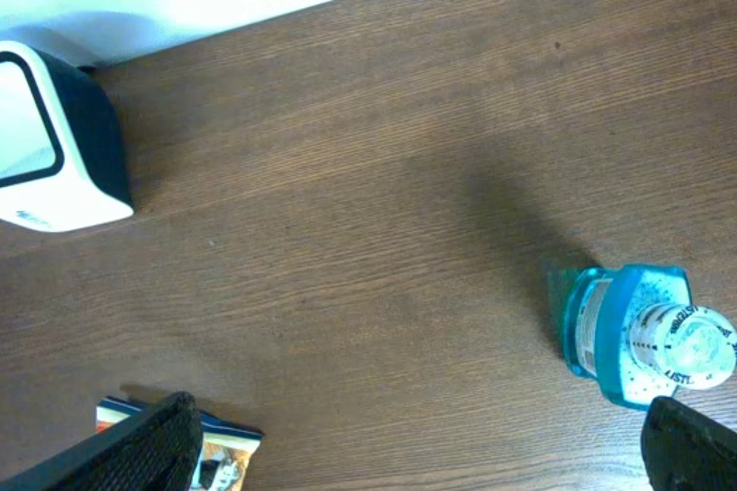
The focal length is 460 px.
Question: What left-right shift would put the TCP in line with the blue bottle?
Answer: 9 cm right

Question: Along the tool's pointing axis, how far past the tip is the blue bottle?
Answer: 8 cm

